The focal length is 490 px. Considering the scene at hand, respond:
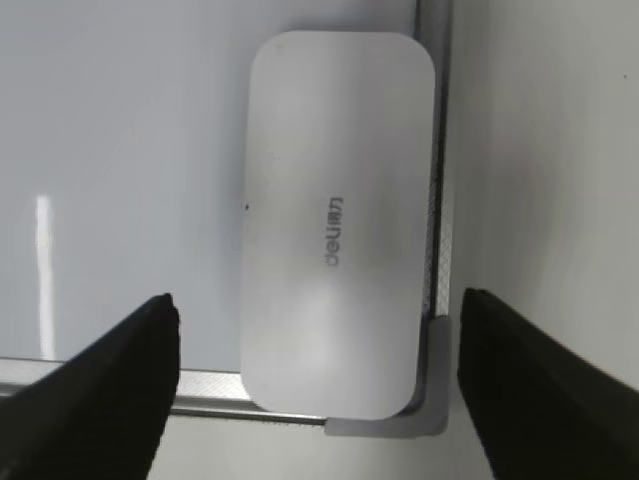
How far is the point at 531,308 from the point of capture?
0.646 feet

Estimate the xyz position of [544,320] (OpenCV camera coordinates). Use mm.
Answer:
(89, 39, 197)

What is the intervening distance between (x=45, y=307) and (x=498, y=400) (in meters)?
0.19

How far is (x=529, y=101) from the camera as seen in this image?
7.52 inches

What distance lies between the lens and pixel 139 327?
0.10 metres

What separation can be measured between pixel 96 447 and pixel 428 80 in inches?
5.43

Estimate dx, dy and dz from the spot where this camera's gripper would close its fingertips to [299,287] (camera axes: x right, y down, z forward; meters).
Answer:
(-0.007, -0.003, 0.045)

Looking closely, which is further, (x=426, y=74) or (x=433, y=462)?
(x=433, y=462)

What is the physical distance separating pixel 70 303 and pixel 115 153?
66 mm

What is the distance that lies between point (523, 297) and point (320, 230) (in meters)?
0.09

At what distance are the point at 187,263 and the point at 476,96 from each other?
5.27 inches

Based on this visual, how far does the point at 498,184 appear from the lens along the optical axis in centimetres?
19.4

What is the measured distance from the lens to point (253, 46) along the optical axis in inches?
7.66

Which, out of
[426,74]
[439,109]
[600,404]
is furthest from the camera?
[439,109]

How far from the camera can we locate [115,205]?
203 millimetres

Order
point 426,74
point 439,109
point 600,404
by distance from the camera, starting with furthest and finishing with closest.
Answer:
point 439,109 > point 426,74 > point 600,404

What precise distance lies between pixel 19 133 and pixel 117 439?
165 mm

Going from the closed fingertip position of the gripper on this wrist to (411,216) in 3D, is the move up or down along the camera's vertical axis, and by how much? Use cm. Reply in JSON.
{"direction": "up", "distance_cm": 2.7}

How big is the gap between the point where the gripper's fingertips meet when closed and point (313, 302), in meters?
0.04

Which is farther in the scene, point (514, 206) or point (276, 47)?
point (514, 206)

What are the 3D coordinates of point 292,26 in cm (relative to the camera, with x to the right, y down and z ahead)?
(-1.2, -7.6, 19.3)

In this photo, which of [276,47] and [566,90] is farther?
[566,90]

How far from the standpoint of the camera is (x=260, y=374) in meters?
0.17

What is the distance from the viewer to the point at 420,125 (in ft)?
0.53

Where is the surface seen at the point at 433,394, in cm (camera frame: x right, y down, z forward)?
(4.2, 6.5, 18.6)

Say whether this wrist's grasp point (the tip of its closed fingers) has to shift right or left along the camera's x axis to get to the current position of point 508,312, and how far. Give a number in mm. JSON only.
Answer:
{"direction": "right", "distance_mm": 41}

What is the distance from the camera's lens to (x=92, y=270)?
0.21 m
